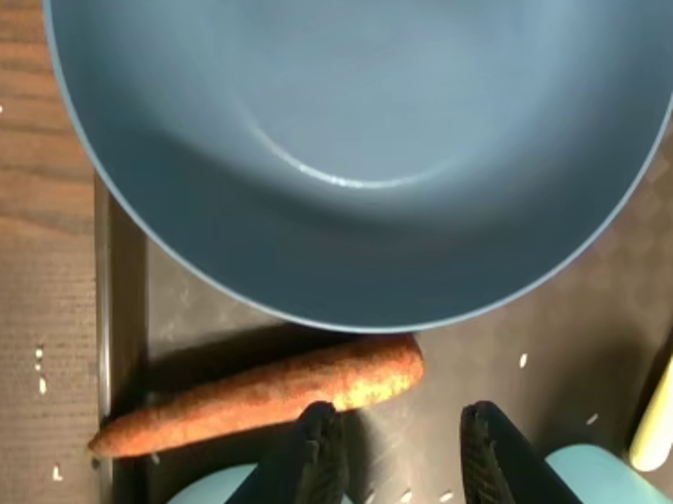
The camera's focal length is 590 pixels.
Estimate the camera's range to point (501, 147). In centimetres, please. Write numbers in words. twenty-three centimetres
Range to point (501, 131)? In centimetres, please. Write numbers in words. twenty-three centimetres
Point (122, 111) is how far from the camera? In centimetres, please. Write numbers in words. nineteen centimetres
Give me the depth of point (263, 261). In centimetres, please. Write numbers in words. twenty-one centimetres
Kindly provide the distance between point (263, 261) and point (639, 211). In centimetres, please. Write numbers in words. seventeen centimetres
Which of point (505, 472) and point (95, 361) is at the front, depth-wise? point (505, 472)
